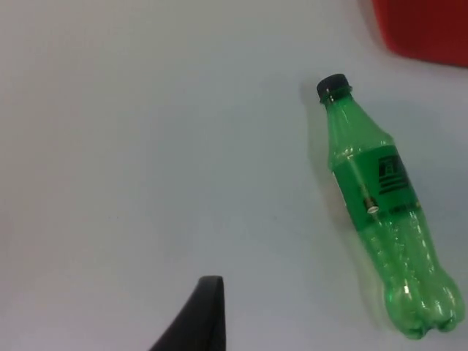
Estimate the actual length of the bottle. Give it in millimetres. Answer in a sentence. I'd put the bottle at 236 millimetres.
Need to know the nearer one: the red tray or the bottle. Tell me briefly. The bottle, it seems.
